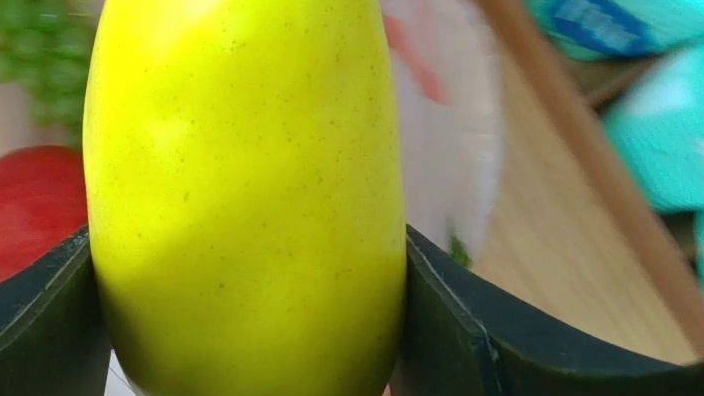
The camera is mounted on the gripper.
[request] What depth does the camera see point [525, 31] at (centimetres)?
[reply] 31.6
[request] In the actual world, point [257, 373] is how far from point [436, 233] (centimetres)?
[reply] 27.6
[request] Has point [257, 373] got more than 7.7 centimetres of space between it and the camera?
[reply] yep
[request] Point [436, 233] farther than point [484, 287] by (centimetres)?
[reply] 27.1
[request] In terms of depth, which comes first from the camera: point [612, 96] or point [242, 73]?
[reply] point [242, 73]
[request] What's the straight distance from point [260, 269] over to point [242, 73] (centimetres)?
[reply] 3.1
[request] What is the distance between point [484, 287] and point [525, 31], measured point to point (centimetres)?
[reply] 23.8
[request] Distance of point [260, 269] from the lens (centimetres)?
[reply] 10.1
